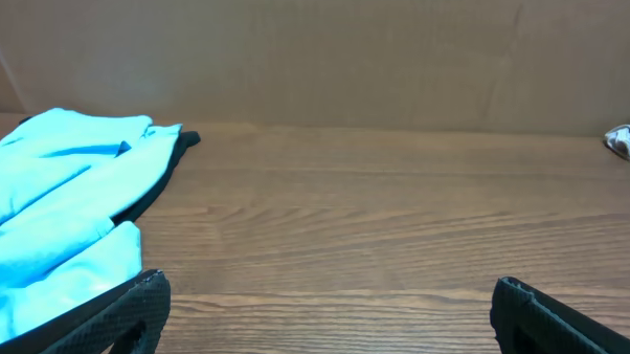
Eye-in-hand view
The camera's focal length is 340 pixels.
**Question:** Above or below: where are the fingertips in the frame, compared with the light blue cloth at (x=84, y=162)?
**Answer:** Below

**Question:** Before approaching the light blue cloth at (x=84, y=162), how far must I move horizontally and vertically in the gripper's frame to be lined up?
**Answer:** Left 29.3 cm, down 9.5 cm

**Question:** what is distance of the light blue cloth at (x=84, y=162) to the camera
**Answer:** 39.6 cm

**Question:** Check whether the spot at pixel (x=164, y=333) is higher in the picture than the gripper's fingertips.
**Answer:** No

